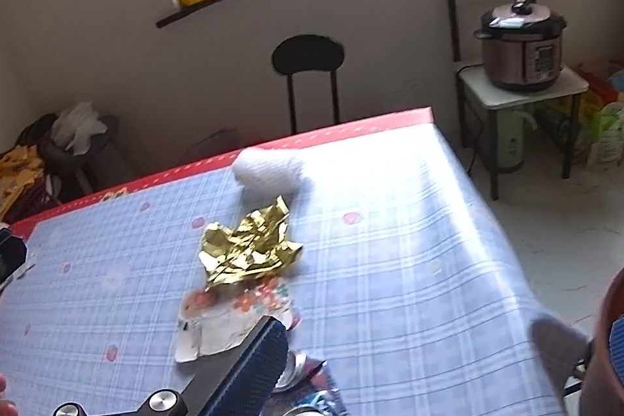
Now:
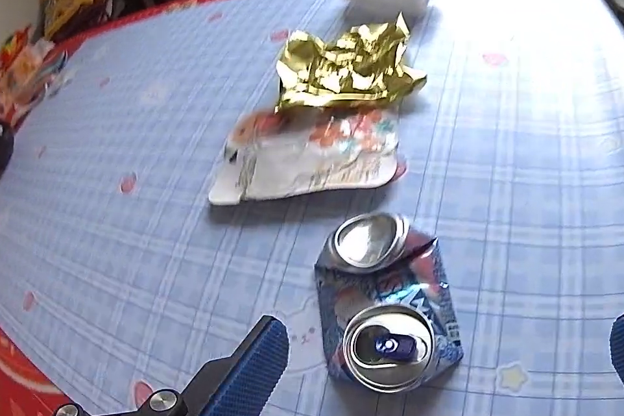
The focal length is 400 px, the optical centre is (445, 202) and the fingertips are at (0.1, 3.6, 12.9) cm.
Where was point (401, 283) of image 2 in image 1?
[308, 394]
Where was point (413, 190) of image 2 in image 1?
[307, 331]
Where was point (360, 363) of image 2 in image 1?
out of view
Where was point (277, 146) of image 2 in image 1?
[213, 316]
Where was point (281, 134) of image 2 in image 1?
[214, 306]
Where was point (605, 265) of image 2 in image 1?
[438, 353]
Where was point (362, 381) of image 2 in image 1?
out of view
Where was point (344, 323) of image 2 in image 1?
out of view
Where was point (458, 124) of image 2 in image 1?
[330, 276]
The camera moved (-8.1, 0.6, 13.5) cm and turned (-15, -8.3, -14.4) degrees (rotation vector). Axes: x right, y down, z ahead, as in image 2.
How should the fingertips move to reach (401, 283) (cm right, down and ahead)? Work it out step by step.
Match in image 1: (308, 394)
Lens distortion: too large to triangulate
Estimated depth ≈ 24.7 cm
Right of the camera = (x − centre x) × depth / focal length = (401 − 445) × 24.7 / 400 = -2.7 cm
Down from the camera = (y − centre y) × depth / focal length = (283 − 202) × 24.7 / 400 = 5.0 cm
Offset = (right, down, depth) − fingertips = (-2.7, 5.0, 24.7) − (0.1, 3.6, 12.9) = (-2.8, 1.4, 11.8) cm
Is that point where the fingertips would close? no
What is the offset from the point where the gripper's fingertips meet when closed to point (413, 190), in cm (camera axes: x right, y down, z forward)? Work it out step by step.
Match in image 1: (307, 331)
Lens distortion: too large to triangulate
Estimated depth ≈ 29.6 cm
Right of the camera = (x − centre x) × depth / focal length = (413 − 445) × 29.6 / 400 = -2.4 cm
Down from the camera = (y − centre y) × depth / focal length = (190 − 202) × 29.6 / 400 = -0.9 cm
Offset = (right, down, depth) − fingertips = (-2.4, -0.9, 29.6) − (0.1, 3.6, 12.9) = (-2.5, -4.5, 16.7) cm
Is that point where the fingertips would close? no
